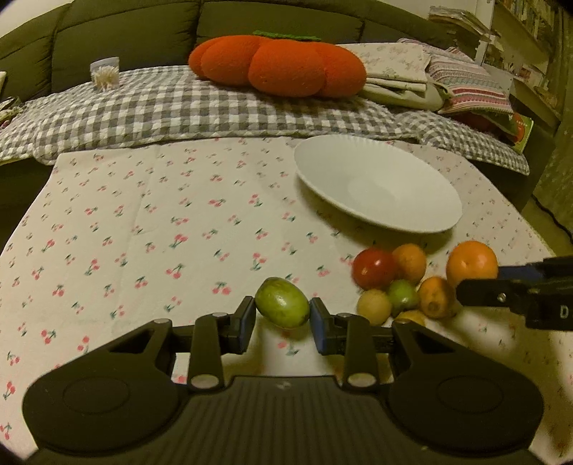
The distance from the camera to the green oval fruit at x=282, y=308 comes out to 14 cm.
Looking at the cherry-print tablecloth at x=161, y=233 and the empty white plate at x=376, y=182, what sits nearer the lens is the cherry-print tablecloth.
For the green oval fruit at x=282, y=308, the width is 3 cm.
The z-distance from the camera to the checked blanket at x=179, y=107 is 36 cm.
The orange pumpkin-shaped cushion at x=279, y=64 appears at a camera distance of 35 cm.
